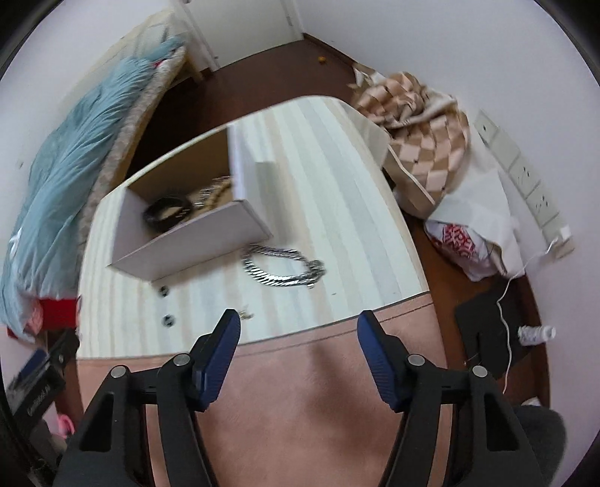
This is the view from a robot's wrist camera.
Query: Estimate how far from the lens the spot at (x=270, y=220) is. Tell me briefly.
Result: Approximately 24.3 centimeters.
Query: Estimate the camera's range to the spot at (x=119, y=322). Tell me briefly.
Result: I'd estimate 25.0 centimeters.
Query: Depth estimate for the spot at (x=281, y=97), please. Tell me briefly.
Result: Roughly 108.6 centimeters from the viewpoint.
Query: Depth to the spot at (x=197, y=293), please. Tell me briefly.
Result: 23.3 centimeters from the camera.
